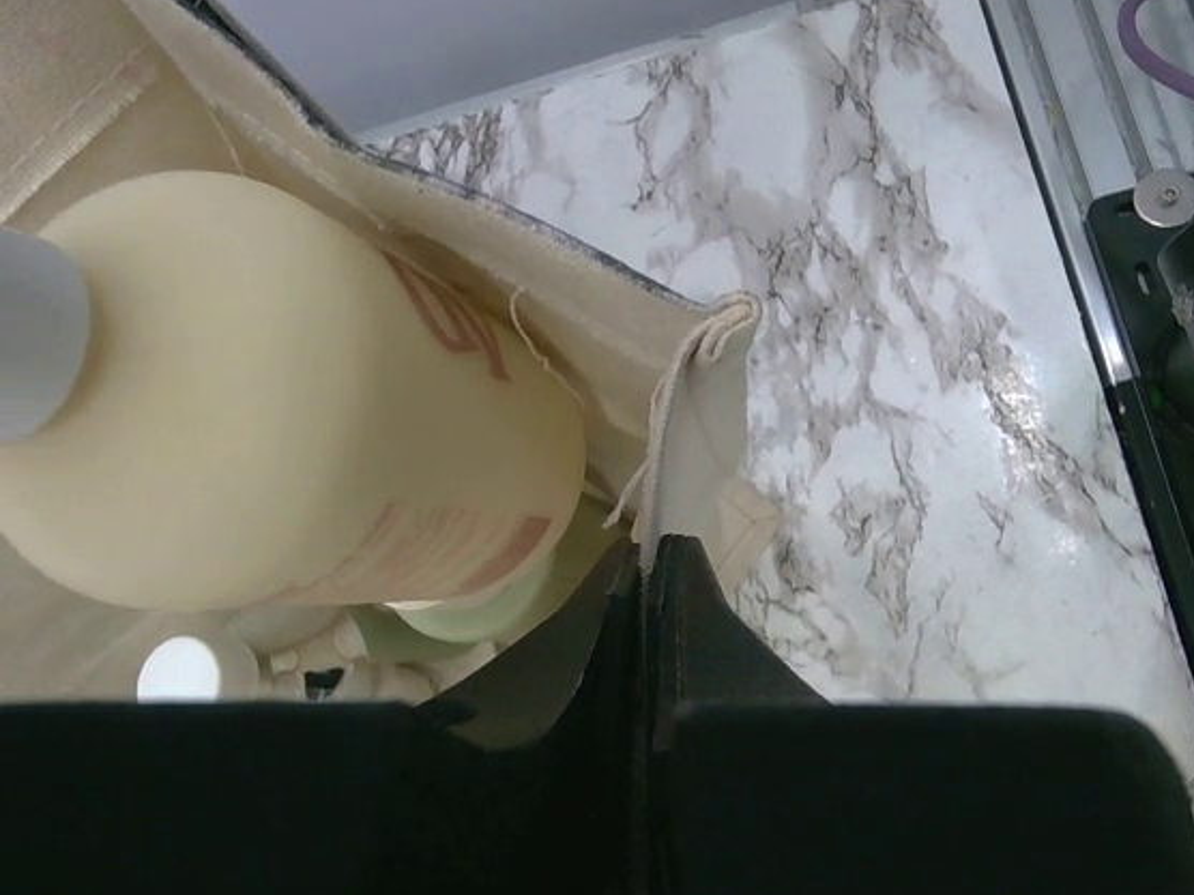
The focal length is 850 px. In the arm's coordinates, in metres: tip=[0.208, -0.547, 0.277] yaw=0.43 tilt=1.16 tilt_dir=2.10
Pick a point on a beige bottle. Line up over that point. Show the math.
Beige bottle: pixel (280, 398)
Spot straight below the gripper: (792, 638)
Error right in the image ≈ -0.048 m
Error up in the image ≈ 0.020 m
Image right, in the arm's axes = (cos(yaw), sin(yaw)) = (cos(0.43), sin(0.43)) = (0.909, 0.417)
Image up, in the arm's axes = (-sin(yaw), cos(yaw)) = (-0.417, 0.909)
Move = error right × image right + error up × image up = -0.048 × (0.909, 0.417) + 0.020 × (-0.417, 0.909) = (-0.052, -0.002) m
Goal = tip + move = (0.208, -0.547) + (-0.052, -0.002) = (0.156, -0.549) m
Distance to move = √((-0.052)² + (-0.002)²) = 0.052 m
Lined up to begin with (within 0.02 m)? 0.052 ≥ 0.02, so no
